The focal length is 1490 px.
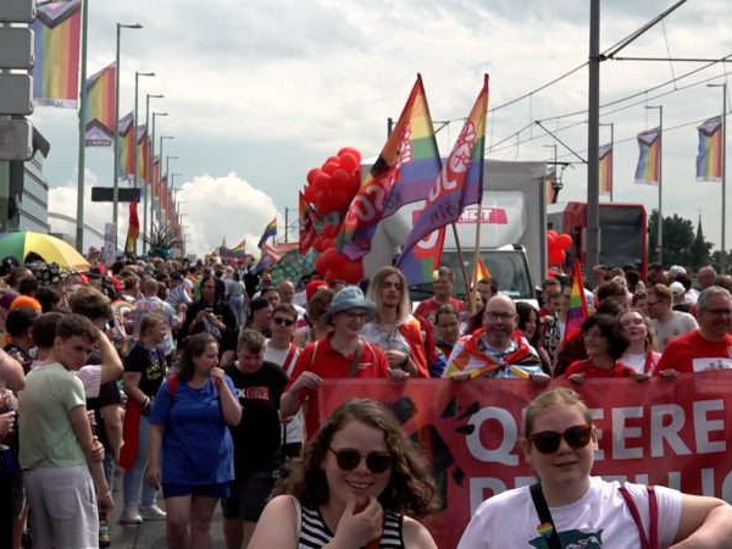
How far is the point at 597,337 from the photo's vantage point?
8.37 m

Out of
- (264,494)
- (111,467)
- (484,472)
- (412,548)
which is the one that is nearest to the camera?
(412,548)

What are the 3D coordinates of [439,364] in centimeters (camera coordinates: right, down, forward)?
(53, 64, 1066)

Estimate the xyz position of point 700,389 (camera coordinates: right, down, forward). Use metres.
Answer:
(1.77, 0.61, 7.90)

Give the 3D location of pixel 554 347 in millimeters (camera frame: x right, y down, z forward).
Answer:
(1710, 659, 13556)

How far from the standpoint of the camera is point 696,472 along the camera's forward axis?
25.4ft

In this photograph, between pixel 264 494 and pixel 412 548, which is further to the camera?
pixel 264 494

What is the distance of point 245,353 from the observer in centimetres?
904

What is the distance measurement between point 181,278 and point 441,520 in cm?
1848

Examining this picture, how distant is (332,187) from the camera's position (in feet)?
72.5

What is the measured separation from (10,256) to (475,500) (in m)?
11.6

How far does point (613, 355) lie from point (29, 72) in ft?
39.2

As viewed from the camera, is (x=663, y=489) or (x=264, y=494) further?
(x=264, y=494)

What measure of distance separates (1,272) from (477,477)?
9.38 meters

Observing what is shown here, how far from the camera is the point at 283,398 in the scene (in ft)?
26.2

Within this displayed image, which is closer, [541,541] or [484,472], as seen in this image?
[541,541]

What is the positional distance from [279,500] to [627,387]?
4.06 metres

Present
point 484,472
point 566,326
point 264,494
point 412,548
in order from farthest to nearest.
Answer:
1. point 566,326
2. point 264,494
3. point 484,472
4. point 412,548

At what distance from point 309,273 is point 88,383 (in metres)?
16.6

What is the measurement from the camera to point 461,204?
565 inches

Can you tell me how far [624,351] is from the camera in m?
8.48

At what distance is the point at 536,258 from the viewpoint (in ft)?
65.8

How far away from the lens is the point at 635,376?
25.4ft
